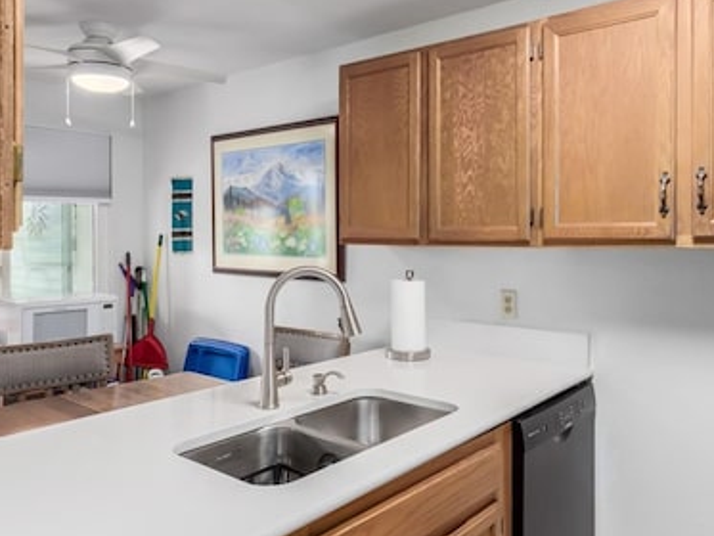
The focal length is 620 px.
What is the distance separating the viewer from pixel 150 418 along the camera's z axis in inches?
69.2

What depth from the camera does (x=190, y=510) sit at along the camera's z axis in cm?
119

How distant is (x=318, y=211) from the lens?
3208 mm

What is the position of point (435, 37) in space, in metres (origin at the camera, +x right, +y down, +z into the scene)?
(0.35, -1.01, 2.63)

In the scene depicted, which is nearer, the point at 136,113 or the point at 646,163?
the point at 646,163

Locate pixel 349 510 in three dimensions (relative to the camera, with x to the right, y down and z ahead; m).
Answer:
(-0.01, 0.49, 1.31)

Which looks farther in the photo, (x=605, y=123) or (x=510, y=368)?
(x=510, y=368)

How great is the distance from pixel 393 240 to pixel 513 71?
75cm

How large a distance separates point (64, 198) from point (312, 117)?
1776 millimetres

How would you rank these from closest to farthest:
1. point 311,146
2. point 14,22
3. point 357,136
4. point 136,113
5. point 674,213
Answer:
point 14,22 < point 674,213 < point 357,136 < point 311,146 < point 136,113

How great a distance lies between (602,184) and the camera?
5.90 ft

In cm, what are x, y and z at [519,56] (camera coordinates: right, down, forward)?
(53, -69, 194)

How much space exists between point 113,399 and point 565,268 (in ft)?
6.03

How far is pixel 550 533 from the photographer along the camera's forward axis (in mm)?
1915

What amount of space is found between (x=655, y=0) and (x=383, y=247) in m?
1.60

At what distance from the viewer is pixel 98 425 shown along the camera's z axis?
5.60 ft

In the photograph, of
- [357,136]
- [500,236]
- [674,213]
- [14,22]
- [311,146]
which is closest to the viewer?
[14,22]

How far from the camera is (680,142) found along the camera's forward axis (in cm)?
164

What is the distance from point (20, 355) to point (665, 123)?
2688 millimetres

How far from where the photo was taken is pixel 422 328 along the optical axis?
2.42 meters

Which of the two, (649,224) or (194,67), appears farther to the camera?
(194,67)

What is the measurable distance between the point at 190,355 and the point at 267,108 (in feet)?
5.04

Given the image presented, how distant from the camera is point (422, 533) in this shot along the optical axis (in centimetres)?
147
